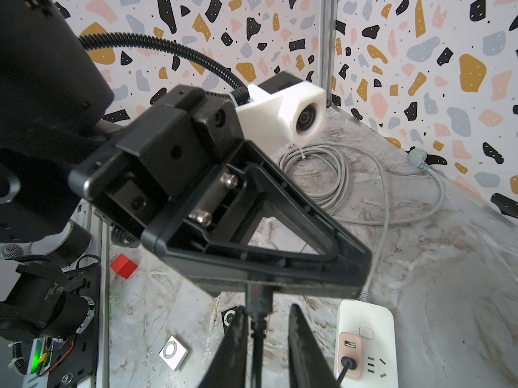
tool-frame move to the silver player seen at (173, 353): left: 15.1 centimetres, then down: 27.5 centimetres, then forward: 13.6 centimetres
the pink adapter seen at (351, 351) lateral displacement from the jaws: right: 9.5 centimetres
TCP vertical move in camera frame for the pink adapter seen at (351, 351): down
the pink adapter seen at (351, 351) offset from the jaw tips along pointing direction: 8.8 centimetres
